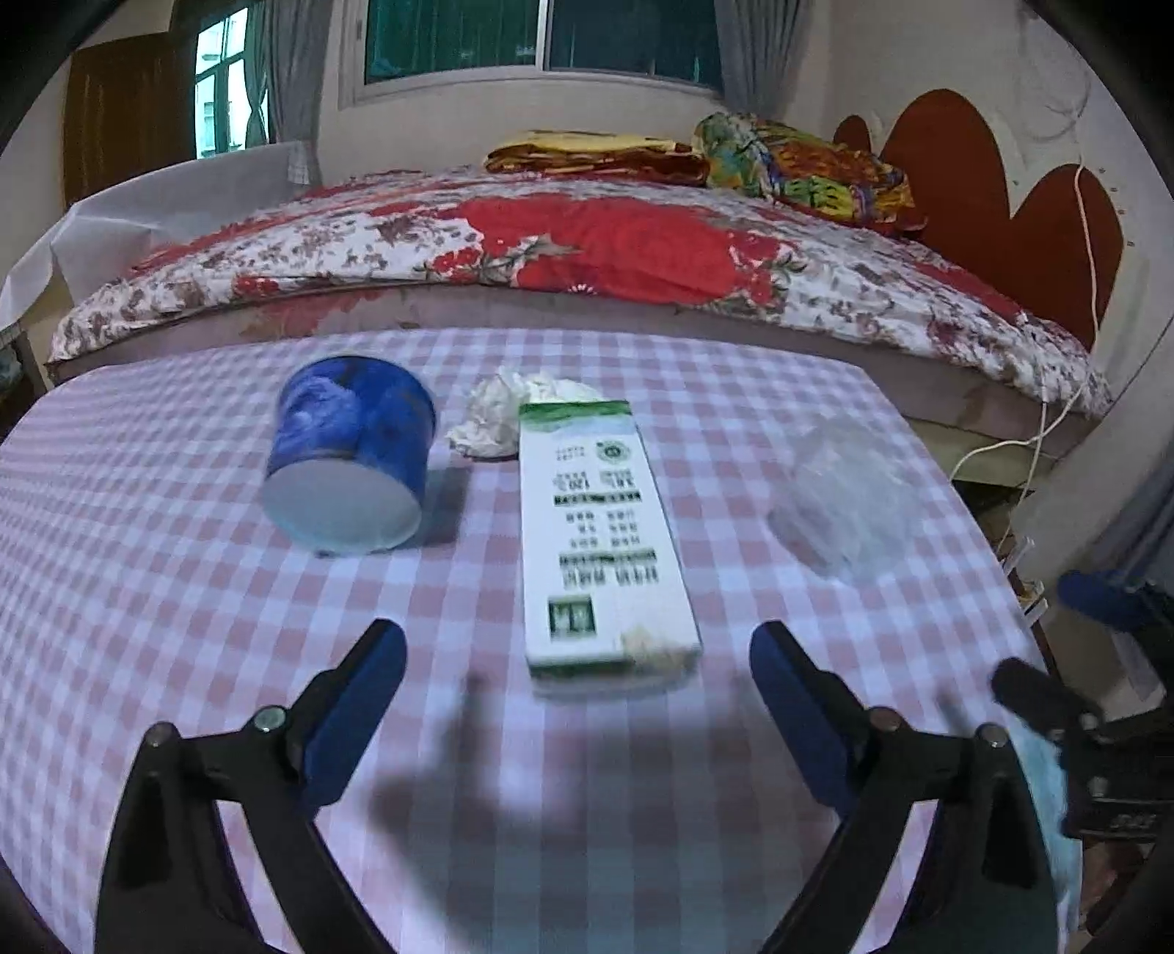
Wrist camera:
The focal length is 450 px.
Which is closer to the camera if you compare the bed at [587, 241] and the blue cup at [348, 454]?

the blue cup

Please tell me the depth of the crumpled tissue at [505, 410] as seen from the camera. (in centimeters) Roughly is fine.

21 cm

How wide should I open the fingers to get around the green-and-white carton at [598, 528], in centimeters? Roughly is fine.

5 cm

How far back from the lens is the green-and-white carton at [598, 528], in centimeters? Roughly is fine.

16 cm

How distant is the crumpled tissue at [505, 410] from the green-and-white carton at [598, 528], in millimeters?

87 mm

